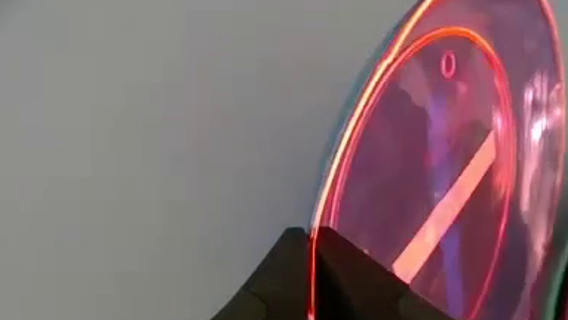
| camera range gap the surface at (281, 65) over the surface at (454, 194) | 8.7 cm. |
| the surface at (132, 79) behind the surface at (321, 289) (depth) | 13.7 cm. |
| closer to viewer the surface at (67, 8) vs the surface at (389, 208) | The surface at (389, 208). |
| the surface at (45, 116) distance from lens | 21.3 cm. |
